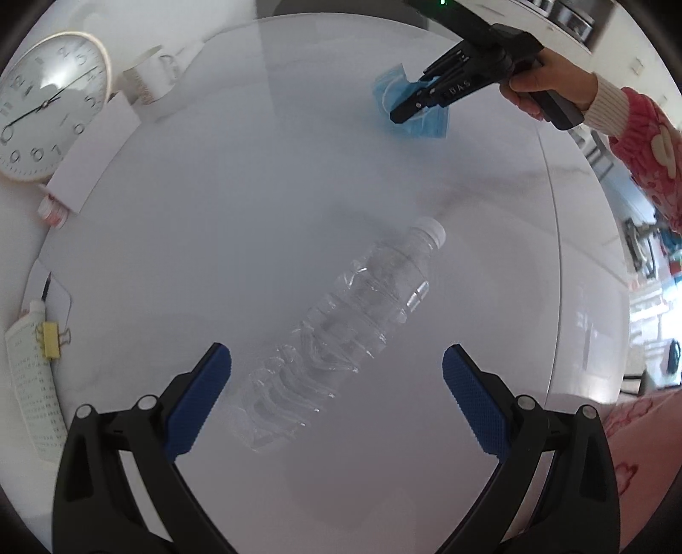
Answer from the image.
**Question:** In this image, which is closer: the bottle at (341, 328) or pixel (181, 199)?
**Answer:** the bottle at (341, 328)

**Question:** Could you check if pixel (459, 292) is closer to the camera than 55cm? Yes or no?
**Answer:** yes

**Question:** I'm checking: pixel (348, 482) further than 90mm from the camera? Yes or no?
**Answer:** yes

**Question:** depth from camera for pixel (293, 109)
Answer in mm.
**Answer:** approx. 299mm

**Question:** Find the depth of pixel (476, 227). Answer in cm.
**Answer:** approx. 25.4cm

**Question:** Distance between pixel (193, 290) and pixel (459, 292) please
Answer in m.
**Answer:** approx. 0.256m

